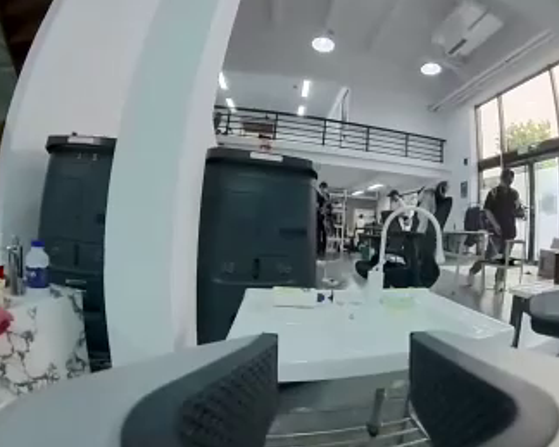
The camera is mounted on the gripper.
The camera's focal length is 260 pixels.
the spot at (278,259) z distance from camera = 111 cm
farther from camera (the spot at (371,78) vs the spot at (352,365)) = the spot at (371,78)
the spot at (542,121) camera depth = 330 cm
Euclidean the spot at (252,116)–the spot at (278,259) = 583 cm
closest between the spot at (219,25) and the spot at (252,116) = the spot at (219,25)
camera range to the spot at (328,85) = 608 cm
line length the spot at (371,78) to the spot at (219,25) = 653 cm
